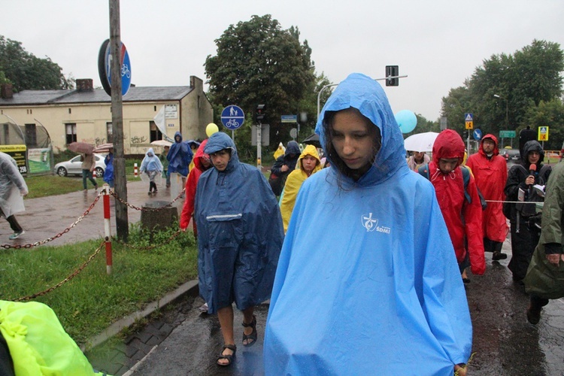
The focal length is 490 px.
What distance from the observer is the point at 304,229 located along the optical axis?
6.59ft

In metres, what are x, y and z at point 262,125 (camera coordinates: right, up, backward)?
(-0.66, 2.05, -16.20)

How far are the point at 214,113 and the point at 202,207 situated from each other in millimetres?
50513

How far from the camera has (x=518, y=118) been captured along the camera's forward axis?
70.0m

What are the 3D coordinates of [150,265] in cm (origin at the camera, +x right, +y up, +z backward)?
(-166, -98, -620)

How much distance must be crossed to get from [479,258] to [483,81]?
266ft

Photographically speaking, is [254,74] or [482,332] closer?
[482,332]

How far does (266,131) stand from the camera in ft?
53.3

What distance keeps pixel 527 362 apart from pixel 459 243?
1238mm

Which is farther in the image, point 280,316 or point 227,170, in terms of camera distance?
point 227,170

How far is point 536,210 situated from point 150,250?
16.7ft

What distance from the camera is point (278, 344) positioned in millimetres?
1711

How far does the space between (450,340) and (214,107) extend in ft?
160

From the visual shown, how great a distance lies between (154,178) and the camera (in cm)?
1812

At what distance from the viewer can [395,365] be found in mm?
1582

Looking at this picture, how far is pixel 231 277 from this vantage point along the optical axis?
425cm

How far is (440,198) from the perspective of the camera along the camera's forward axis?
15.9ft

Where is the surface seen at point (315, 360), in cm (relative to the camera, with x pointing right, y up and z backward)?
(11, -57, -161)

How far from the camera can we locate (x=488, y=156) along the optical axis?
24.5 ft

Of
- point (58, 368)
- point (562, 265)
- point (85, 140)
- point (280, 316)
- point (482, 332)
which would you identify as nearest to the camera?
point (58, 368)

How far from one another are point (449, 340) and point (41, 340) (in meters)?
1.32

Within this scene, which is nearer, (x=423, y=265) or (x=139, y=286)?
(x=423, y=265)

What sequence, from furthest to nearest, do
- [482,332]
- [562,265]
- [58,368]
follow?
[482,332] → [562,265] → [58,368]
